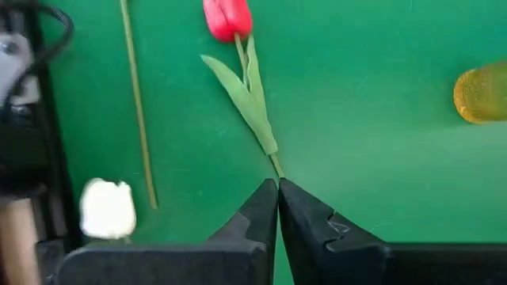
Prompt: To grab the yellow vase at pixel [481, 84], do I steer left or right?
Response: right

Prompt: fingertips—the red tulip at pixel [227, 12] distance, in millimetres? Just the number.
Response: 172

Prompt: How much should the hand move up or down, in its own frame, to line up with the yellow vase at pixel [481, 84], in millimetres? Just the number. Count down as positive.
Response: -26

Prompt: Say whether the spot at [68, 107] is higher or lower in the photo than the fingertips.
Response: higher

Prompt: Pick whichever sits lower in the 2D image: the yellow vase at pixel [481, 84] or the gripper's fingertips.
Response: the gripper's fingertips

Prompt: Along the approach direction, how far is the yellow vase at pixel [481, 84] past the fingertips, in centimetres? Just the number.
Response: 16.5

